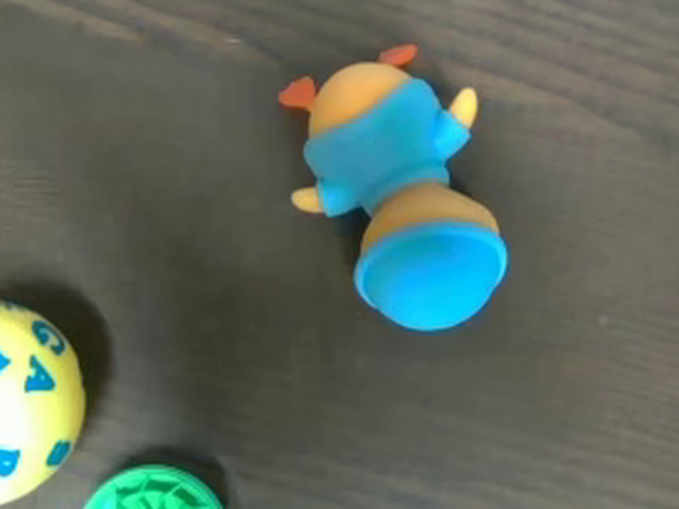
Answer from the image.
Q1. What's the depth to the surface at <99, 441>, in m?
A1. 0.288

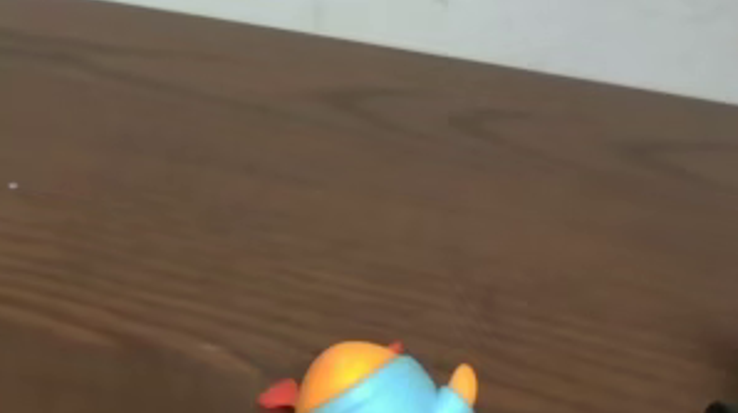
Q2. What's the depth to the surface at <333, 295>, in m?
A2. 0.372

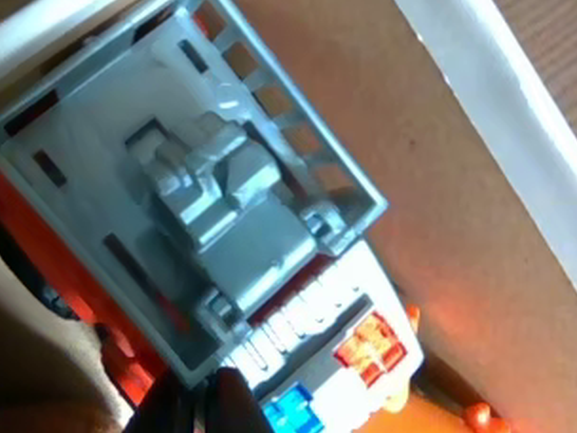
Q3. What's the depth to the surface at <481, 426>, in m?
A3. 0.150

